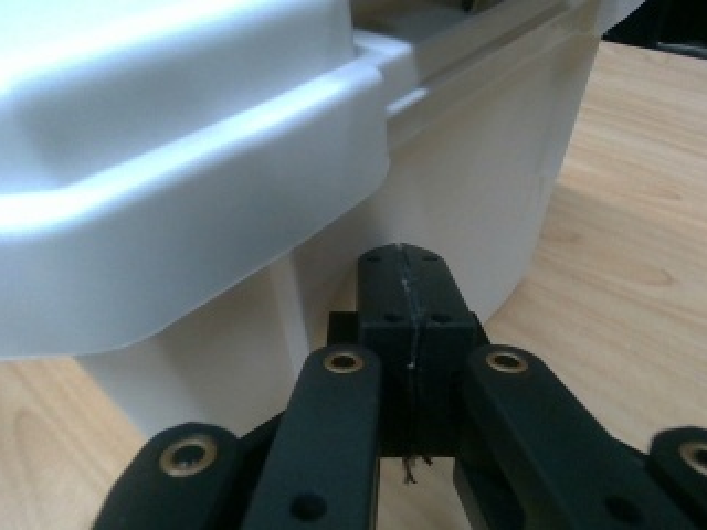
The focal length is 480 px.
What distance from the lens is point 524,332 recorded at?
0.635 feet

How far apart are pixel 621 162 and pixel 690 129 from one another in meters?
0.06

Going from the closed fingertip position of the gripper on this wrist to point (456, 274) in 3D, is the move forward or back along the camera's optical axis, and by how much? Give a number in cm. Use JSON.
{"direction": "forward", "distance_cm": 4.9}

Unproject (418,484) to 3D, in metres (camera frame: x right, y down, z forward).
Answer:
(0.021, 0.069, 0.151)

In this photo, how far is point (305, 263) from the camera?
87 mm

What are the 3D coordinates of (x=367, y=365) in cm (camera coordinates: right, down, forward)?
(0.2, 1.5, 7.0)

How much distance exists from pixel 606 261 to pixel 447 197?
0.13 metres

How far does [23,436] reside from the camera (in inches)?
6.84

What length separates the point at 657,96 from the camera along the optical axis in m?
0.33

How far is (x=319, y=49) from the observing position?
6.7cm

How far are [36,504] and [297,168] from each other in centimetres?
16.0

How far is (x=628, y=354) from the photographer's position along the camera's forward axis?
0.601ft

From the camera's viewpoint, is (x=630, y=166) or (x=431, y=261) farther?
(x=630, y=166)

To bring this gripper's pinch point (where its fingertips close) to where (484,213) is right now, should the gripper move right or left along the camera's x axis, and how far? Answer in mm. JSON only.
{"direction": "right", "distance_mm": 35}

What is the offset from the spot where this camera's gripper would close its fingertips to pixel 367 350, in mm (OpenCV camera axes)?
(-5, 7, -39)

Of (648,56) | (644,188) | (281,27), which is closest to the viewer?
(281,27)

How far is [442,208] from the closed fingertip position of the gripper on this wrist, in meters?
0.03

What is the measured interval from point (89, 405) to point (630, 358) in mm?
206

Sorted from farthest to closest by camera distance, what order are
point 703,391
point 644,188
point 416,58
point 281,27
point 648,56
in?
point 648,56
point 644,188
point 703,391
point 416,58
point 281,27

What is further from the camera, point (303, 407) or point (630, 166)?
point (630, 166)

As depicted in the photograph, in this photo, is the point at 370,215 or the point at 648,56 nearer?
the point at 370,215

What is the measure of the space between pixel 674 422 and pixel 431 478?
3.37 inches

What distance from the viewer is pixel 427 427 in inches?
3.17

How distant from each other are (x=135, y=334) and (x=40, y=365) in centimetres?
17.5

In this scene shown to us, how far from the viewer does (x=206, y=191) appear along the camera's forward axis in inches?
2.30

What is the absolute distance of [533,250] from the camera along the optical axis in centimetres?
20.8

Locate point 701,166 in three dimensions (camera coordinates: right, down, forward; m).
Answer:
(0.193, -0.055, 0.266)
